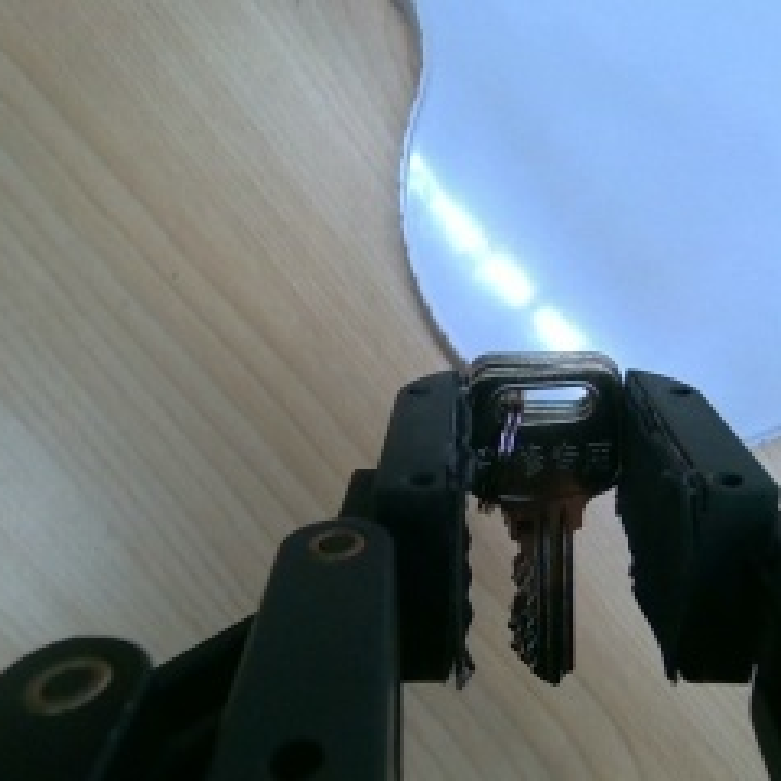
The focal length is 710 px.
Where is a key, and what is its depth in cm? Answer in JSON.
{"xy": [545, 395], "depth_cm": 10.3}
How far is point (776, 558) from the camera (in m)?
0.07
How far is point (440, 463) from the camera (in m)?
0.08
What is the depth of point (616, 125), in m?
0.23
